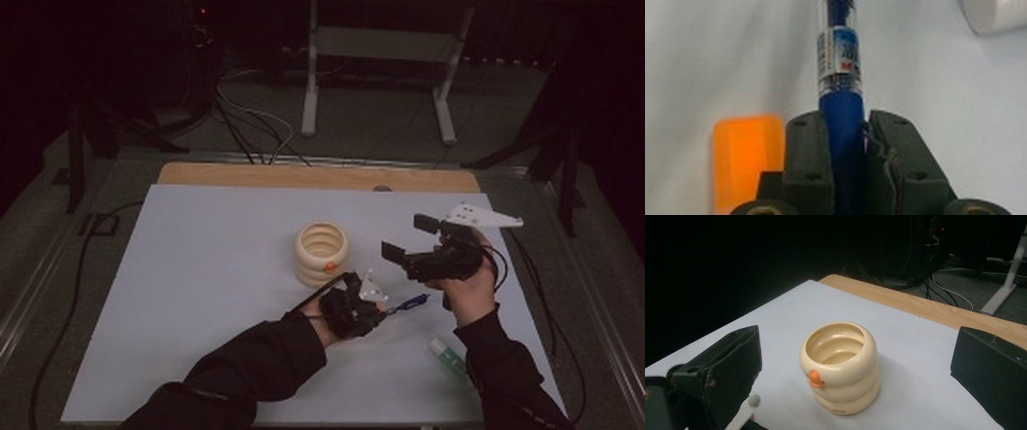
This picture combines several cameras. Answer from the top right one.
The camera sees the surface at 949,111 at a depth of 18.0 centimeters.
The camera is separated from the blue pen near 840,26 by 10.5 centimeters.
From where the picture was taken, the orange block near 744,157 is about 14.6 centimeters away.
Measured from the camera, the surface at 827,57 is 10.1 centimeters away.
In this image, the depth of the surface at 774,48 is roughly 18.9 centimeters.
